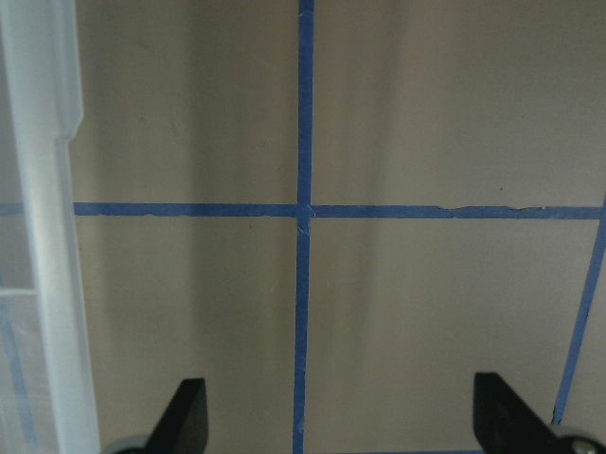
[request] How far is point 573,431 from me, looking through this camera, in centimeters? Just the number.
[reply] 41.4
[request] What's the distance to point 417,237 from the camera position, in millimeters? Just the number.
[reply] 344
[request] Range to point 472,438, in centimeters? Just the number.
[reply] 41.1
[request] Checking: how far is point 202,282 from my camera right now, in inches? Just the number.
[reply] 13.7
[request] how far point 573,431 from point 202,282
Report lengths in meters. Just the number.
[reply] 0.375
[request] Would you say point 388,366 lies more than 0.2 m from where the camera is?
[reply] Yes
